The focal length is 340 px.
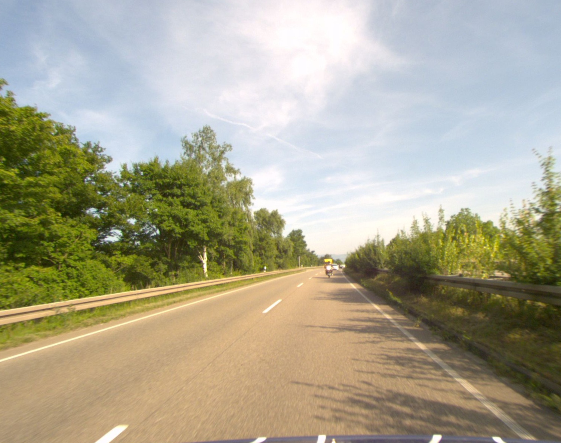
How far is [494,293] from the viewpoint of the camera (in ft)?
21.3

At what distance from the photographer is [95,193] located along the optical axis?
66.4 feet

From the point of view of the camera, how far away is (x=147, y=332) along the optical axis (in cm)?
914

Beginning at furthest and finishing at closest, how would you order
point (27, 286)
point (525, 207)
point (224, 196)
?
point (224, 196), point (27, 286), point (525, 207)

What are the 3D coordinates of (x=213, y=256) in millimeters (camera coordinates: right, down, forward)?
(-6721, 3728, 35985)

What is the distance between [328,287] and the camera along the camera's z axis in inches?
862

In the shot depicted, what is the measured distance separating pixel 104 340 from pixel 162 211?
13.1 meters

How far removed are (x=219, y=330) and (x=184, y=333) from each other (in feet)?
2.77

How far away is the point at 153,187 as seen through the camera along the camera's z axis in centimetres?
2158

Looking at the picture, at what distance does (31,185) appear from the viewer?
448 inches

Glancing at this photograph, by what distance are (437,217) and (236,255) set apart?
28.6 metres

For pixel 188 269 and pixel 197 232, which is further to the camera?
pixel 188 269

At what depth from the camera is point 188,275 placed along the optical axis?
2419 centimetres

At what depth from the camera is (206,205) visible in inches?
926

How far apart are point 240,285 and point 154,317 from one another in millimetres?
14174

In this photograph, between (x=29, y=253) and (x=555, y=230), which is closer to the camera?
(x=555, y=230)

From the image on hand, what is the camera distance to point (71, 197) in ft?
55.8

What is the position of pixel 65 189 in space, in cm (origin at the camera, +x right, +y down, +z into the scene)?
(-985, -133, 1759)

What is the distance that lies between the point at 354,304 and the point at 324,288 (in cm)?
881

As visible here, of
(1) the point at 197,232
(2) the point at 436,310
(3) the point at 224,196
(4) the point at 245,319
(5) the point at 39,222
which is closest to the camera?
(2) the point at 436,310

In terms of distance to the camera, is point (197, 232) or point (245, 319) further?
point (197, 232)

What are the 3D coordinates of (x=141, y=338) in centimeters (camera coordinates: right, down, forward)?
(-325, 281, 826)

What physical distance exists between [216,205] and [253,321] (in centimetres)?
1556
